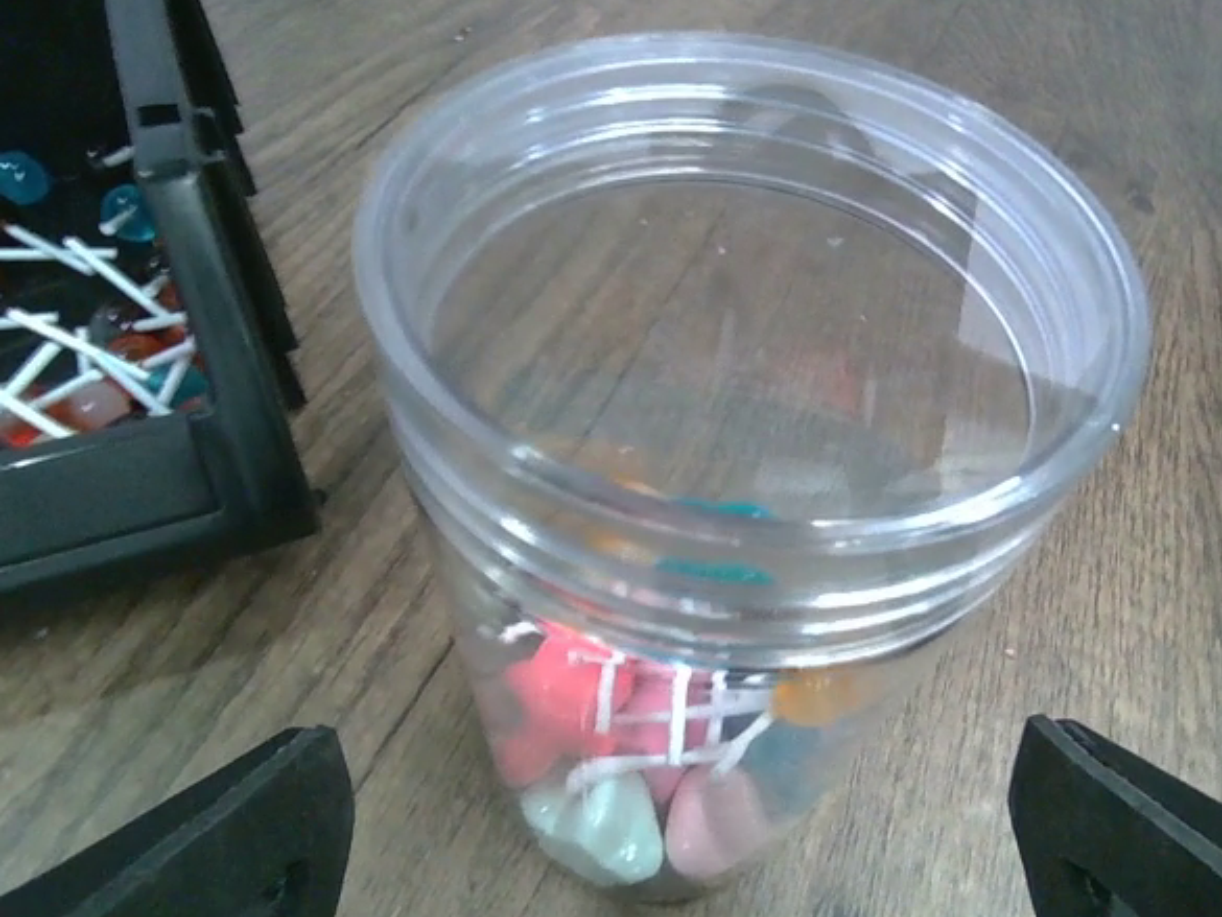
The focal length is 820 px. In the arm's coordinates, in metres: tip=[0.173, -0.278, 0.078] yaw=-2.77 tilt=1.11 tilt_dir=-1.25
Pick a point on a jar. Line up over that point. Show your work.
Jar: at (763, 341)
Spot straight below the gripper: (654, 872)
Offset right in the image ≈ 0.030 m
Offset up in the image ≈ 0.145 m
Image right, in the arm's axes = (cos(yaw), sin(yaw)) = (cos(-2.77), sin(-2.77)) = (-0.932, -0.363)
Image up, in the arm's axes = (-sin(yaw), cos(yaw)) = (0.363, -0.932)
Move = offset right · image right + offset up · image up = 0.030 · (-0.932, -0.363) + 0.145 · (0.363, -0.932) = (0.025, -0.146) m
Goal = tip + move = (0.173, -0.278) + (0.025, -0.146) = (0.198, -0.424) m
Distance to move = √(0.025² + (-0.146)²) = 0.148 m
Lined up before the move (within 0.02 m)? 0.148 ≥ 0.02, so no
